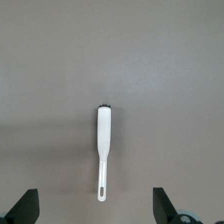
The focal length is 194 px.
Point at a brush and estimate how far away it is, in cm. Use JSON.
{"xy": [104, 135], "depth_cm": 57.0}
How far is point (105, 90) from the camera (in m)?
0.599
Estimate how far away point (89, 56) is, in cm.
58.6
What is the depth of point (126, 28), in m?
0.574
